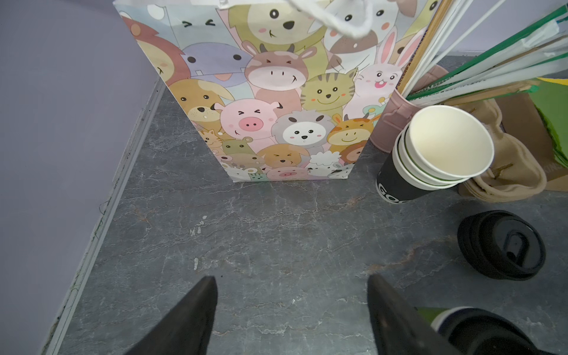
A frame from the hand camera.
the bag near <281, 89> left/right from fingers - 0.004m to the left.
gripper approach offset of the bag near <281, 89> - 0.139m.
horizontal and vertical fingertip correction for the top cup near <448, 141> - 0.203m to the right; 0.012m up.
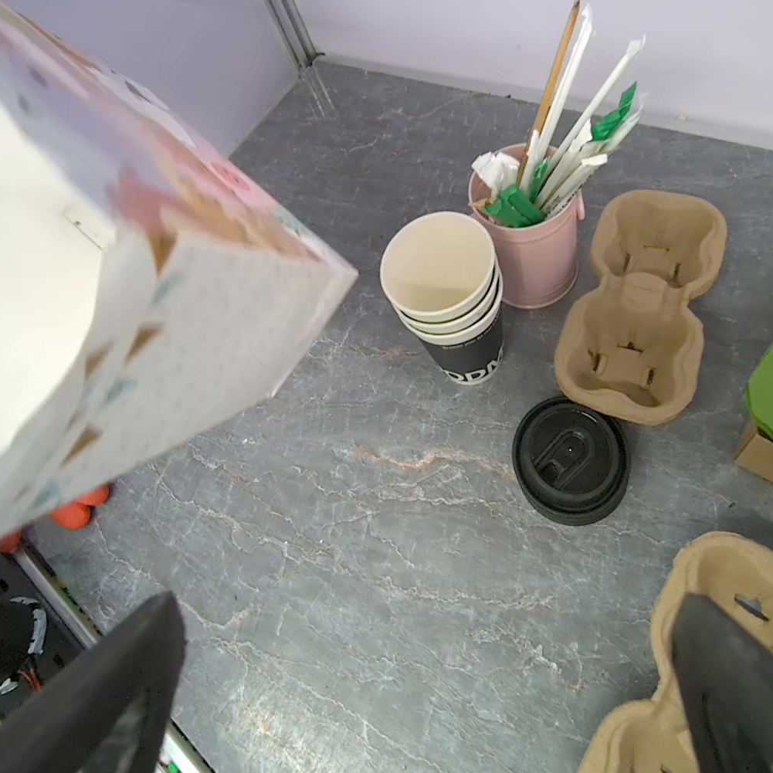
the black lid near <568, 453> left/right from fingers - 0.113m to the right.
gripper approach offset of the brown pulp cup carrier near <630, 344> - 0.338m.
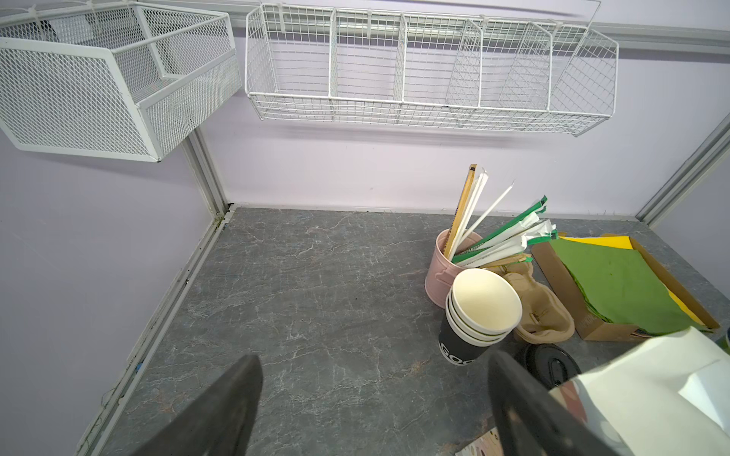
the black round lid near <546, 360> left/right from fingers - 0.269m to the right.
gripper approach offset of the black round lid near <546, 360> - 0.195m.
